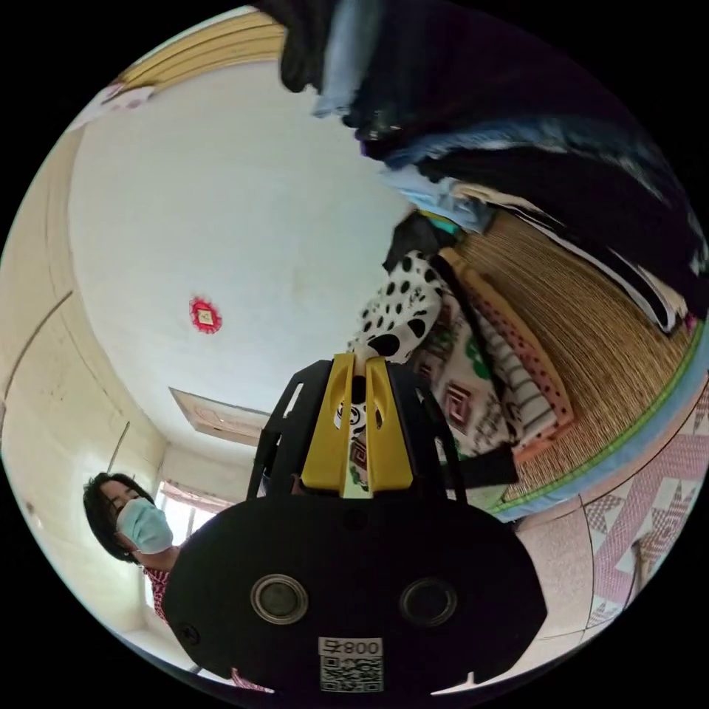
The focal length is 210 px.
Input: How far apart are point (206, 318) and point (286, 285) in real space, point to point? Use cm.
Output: Roughly 66.9 cm in a straight line.
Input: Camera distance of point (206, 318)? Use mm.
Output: It's 1220 mm away.
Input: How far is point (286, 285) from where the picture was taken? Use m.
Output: The camera is 1.136 m from point (286, 285).
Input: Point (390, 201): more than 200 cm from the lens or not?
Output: Nope
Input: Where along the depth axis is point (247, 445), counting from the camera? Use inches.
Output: Roughly 102.4 in.
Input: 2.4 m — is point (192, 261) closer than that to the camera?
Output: Yep
